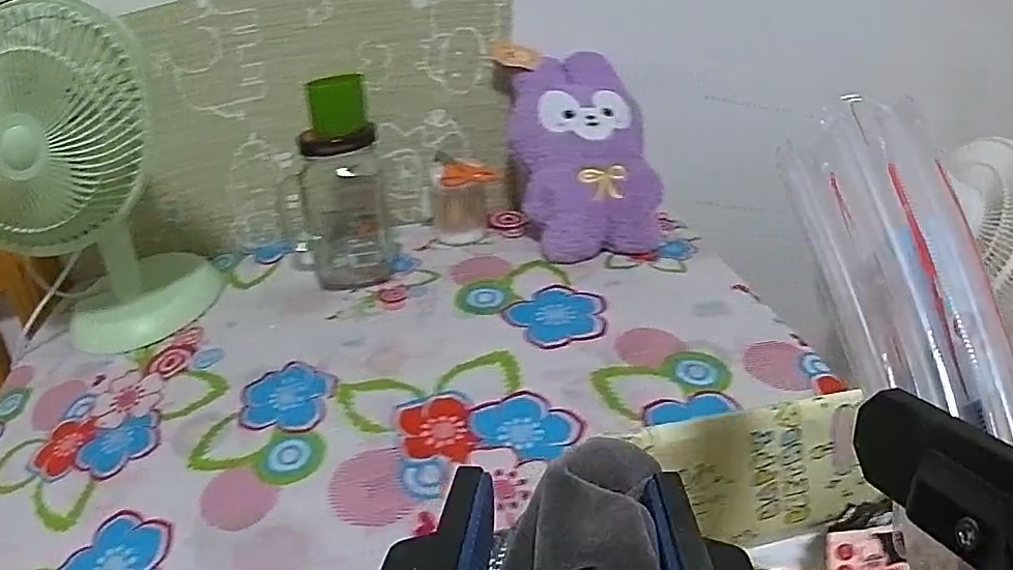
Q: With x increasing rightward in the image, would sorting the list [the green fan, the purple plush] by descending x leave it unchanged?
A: no
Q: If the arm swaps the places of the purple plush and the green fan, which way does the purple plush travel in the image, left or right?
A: left
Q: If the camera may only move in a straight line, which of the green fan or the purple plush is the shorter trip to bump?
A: the green fan
